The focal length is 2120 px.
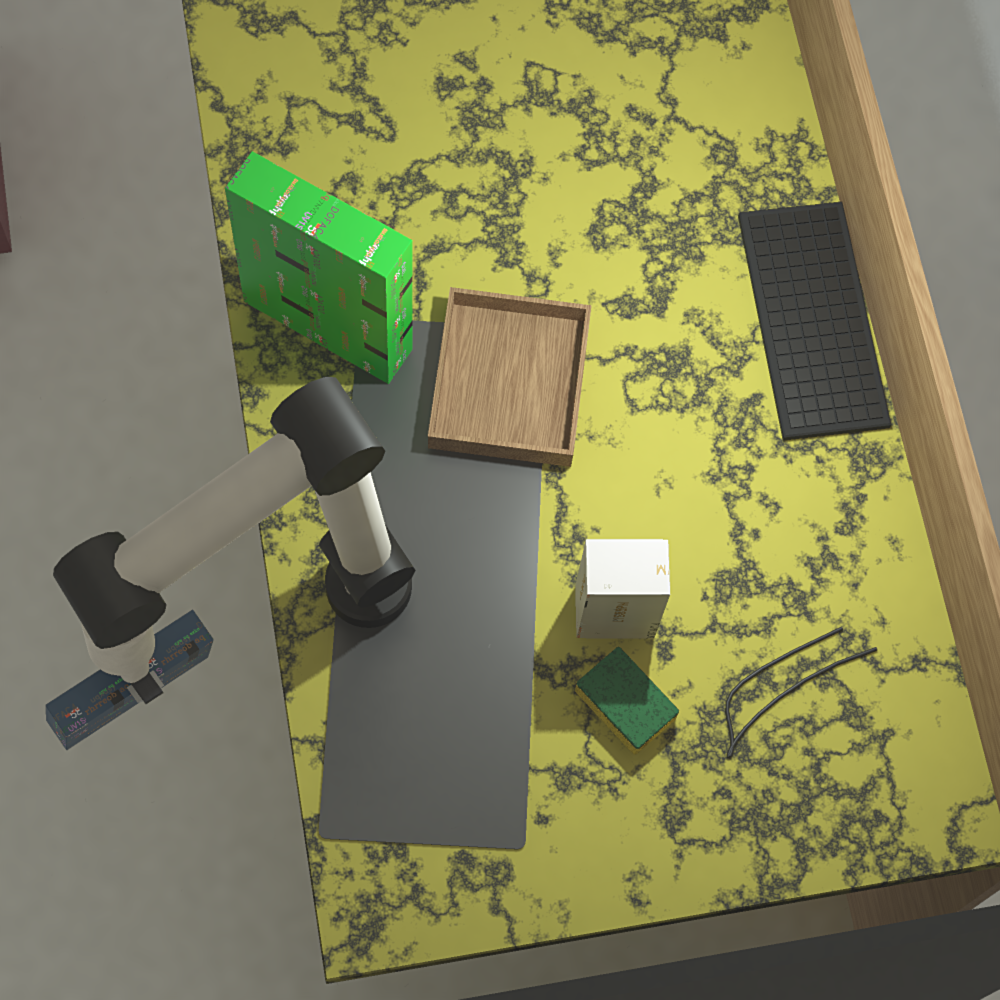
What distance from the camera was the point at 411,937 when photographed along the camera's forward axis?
2292mm

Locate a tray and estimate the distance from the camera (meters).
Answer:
[509, 377], 2.523 meters

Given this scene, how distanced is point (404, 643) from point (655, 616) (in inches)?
11.37

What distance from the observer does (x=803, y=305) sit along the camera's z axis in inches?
100.74

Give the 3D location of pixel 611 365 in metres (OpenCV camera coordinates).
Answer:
(0.133, -0.161, 2.540)

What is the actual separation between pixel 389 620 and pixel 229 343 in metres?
1.15

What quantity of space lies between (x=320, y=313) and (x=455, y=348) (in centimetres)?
18.1

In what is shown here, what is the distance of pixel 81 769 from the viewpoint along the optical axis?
3182mm

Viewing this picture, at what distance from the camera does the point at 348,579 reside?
90.56 inches

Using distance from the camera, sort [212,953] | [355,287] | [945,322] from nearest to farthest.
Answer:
[355,287] → [212,953] → [945,322]

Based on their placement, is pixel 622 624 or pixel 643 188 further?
pixel 643 188

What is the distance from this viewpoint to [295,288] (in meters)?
2.42

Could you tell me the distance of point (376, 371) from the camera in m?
2.50

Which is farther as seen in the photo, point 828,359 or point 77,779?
point 77,779

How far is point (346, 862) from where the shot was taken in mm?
2318

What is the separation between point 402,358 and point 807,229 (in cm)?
52.5

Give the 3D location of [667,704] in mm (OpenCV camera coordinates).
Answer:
(186, 227, 2360)

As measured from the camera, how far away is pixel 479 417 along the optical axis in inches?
98.54
